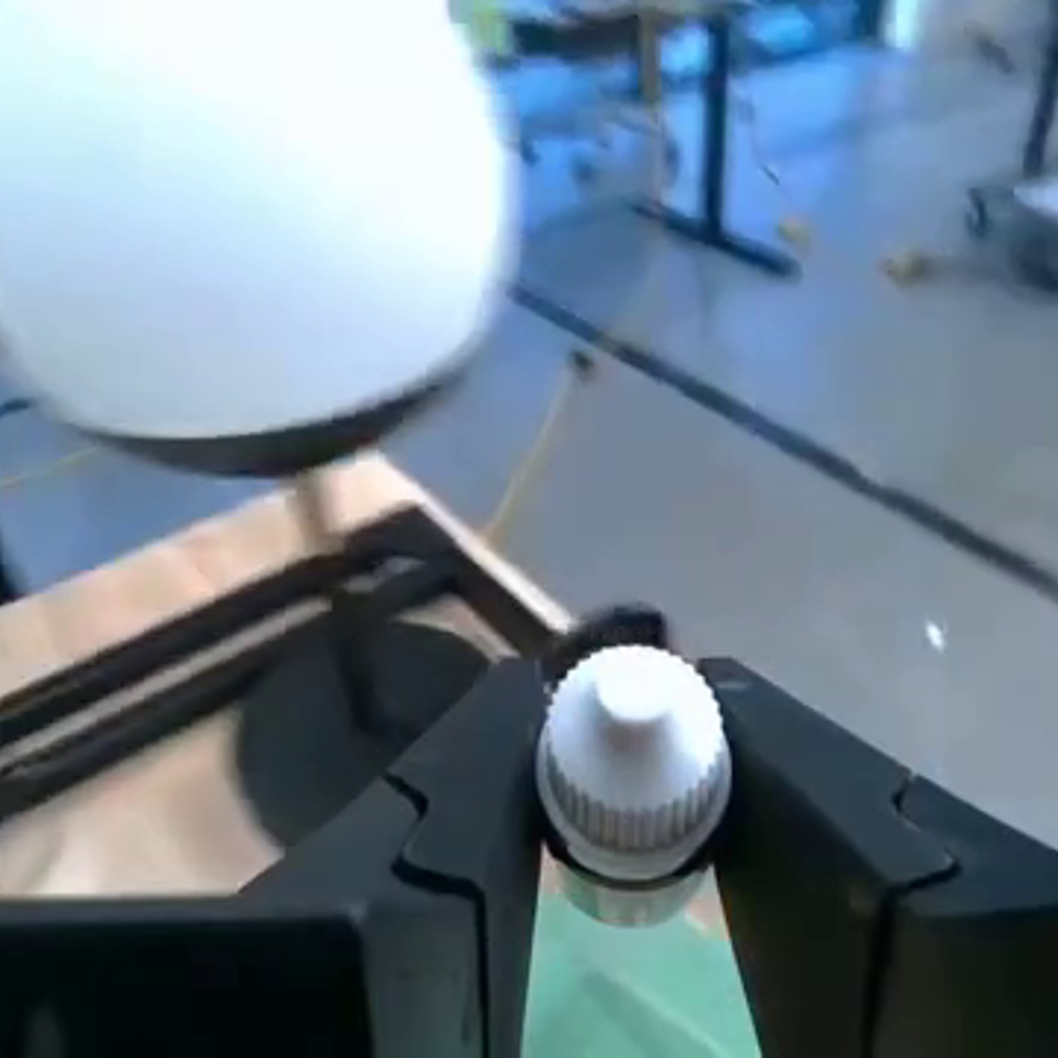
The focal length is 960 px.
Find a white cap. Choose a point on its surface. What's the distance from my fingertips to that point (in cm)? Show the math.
Where the fingertips would meet: at (623, 696), depth ≈ 10.9 cm
White cap: at (633, 750), depth ≈ 7.6 cm
Forward = object depth − fingertip depth = 7.6 − 10.9 = -3.3 cm
Right of the fingertips ≈ -0.2 cm
Down from the fingertips ≈ -0.1 cm
Straight-line distance = √(forward² + right² + down²) = √((-3.3)² + (-0.2)² + (-0.1)²) = 3.3 cm
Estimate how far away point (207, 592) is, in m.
0.636
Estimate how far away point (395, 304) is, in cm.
32.4
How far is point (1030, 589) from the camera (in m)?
1.766
